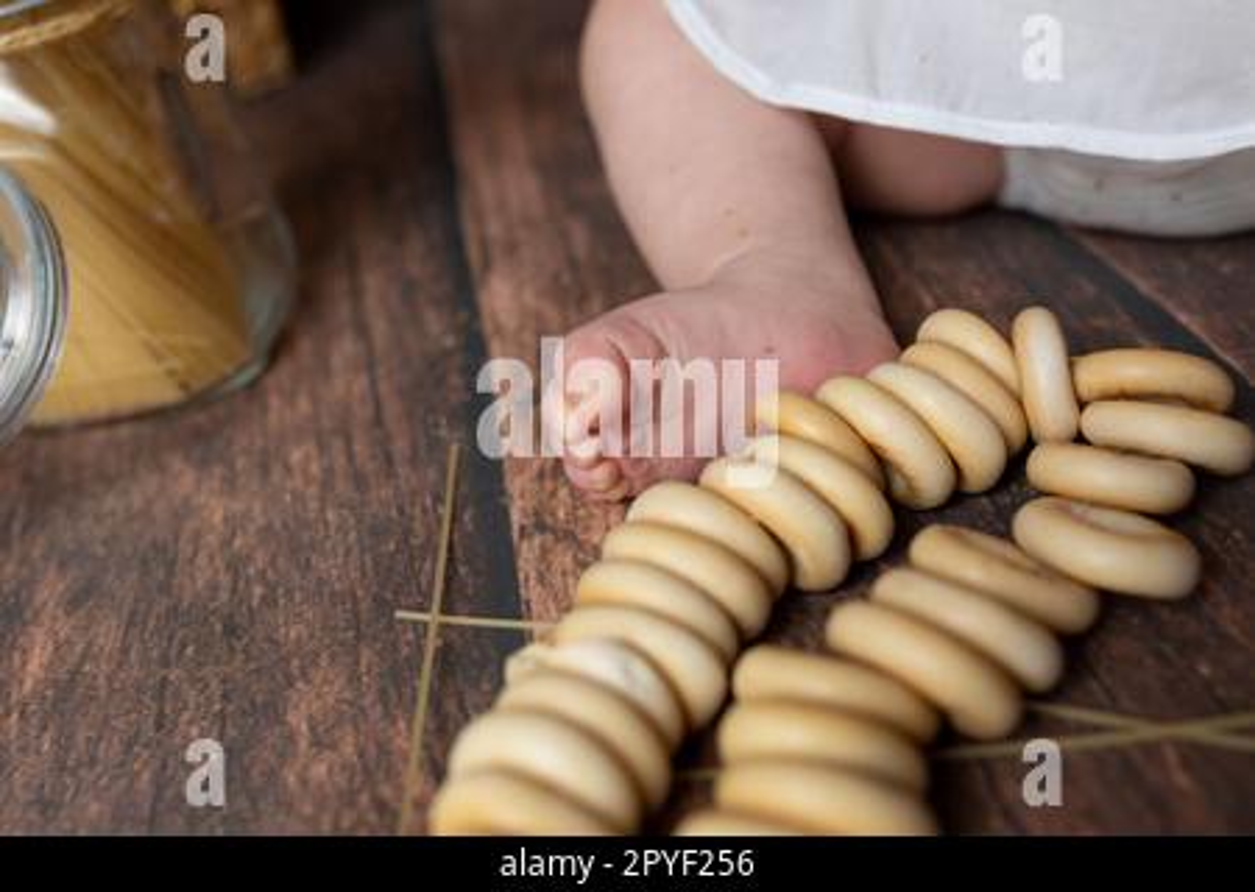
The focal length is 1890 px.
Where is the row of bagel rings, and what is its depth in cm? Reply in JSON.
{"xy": [810, 539], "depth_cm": 42.0}
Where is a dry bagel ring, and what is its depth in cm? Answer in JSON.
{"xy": [821, 801], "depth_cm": 36.0}
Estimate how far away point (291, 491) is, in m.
0.502
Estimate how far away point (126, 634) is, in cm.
45.9
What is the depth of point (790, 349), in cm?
46.7
